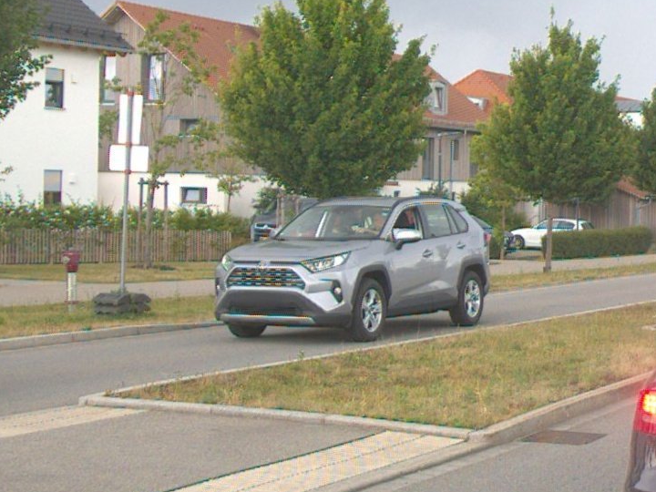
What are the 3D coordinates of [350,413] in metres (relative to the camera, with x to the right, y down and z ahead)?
(0.16, 1.13, 10.53)

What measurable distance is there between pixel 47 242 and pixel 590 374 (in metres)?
29.0

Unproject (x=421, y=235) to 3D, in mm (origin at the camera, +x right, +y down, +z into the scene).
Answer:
(1128, -121, 17825)

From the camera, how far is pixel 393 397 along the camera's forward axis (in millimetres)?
11615

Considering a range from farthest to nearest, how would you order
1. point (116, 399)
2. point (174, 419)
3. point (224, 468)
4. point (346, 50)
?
1. point (346, 50)
2. point (116, 399)
3. point (174, 419)
4. point (224, 468)

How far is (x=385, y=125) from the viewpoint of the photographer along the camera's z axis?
30.5 metres

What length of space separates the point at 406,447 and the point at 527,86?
1277 inches

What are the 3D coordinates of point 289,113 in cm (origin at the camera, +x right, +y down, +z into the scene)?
(-77, -258, 3038)

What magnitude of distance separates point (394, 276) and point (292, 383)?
17.1ft

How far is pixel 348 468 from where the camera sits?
8.76 metres

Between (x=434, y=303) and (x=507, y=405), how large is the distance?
775cm

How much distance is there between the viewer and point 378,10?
31286 mm

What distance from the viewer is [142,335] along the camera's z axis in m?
18.6

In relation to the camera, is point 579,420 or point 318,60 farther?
point 318,60

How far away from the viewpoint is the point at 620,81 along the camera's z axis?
136 feet

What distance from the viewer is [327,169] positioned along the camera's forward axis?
99.9ft

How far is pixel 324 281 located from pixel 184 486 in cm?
857

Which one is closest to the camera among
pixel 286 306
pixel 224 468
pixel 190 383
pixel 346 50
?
pixel 224 468

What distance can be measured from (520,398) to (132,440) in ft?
9.96

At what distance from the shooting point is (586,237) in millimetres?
58436

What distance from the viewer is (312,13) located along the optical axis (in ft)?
99.9

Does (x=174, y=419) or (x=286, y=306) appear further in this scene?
(x=286, y=306)

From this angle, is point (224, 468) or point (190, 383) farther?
point (190, 383)
